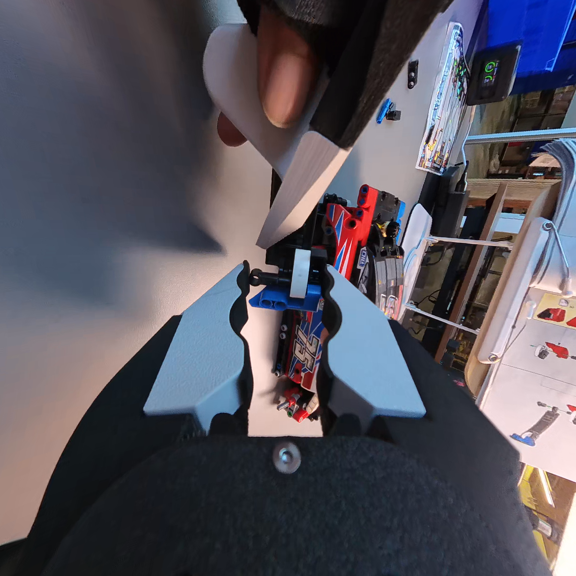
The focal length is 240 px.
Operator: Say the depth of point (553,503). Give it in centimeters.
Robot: 41.6 cm
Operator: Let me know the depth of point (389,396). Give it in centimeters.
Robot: 6.5 cm
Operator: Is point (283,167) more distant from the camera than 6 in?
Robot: no
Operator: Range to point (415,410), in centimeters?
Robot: 6.2 cm
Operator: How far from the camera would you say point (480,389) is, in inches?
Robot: 14.5 in
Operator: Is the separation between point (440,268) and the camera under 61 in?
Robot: no
